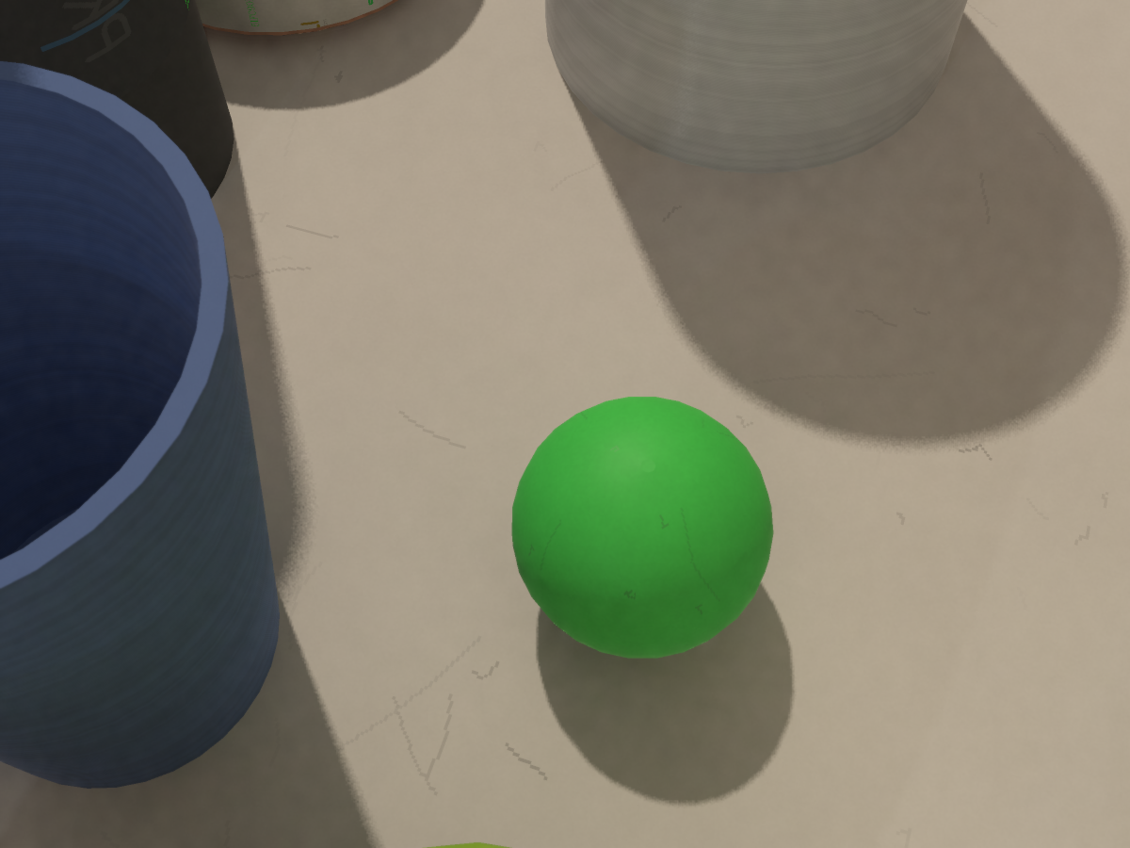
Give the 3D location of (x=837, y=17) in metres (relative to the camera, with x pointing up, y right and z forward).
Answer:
(0.074, 0.050, 0.258)

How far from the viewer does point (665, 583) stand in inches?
8.32

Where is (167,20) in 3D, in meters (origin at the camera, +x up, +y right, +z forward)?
(0.073, -0.072, 0.254)

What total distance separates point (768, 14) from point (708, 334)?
61 millimetres

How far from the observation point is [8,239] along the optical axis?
0.656 ft

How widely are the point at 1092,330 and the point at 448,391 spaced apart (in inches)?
4.98

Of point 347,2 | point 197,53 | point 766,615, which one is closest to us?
point 766,615

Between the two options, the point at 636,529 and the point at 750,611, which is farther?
the point at 750,611

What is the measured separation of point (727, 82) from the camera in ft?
0.90

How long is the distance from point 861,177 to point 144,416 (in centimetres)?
15.4

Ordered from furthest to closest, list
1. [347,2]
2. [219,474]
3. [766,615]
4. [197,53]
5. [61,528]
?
1. [347,2]
2. [197,53]
3. [766,615]
4. [219,474]
5. [61,528]

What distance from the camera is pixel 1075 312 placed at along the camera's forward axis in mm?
278

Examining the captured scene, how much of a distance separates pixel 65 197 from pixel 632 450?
0.291 feet

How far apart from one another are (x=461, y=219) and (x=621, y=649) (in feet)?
0.35

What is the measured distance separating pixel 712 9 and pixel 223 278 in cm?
13.1

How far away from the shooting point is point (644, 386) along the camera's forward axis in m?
0.27

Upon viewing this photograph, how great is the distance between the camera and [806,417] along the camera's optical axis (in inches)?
10.48

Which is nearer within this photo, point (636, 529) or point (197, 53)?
point (636, 529)

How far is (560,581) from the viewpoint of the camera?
21.6 centimetres

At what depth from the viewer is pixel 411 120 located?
302 mm

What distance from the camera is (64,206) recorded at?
0.19 m

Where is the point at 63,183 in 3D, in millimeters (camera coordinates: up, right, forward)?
(32, -67, 189)
